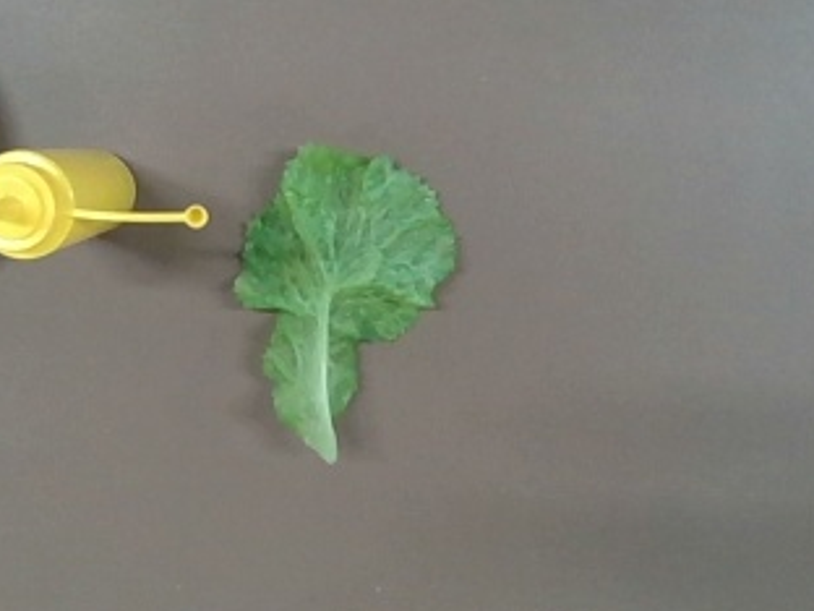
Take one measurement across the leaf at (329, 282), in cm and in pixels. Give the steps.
True size ~ 14.0 cm
Endpoints: (269, 378), (401, 170)
Size in pixels = sqrt((401 - 269)**2 + (378 - 170)**2) = 246 px
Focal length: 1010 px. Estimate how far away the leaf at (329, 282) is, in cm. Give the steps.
Depth = focal length * true size / size in pixels = 1010 * 14.0 / 246 = 57.5 cm
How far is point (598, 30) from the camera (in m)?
0.563
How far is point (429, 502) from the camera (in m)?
0.603
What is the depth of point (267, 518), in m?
0.607
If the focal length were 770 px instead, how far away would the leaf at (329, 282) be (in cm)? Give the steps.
Depth = focal length * true size / size in pixels = 770 * 14.0 / 246 = 43.8 cm
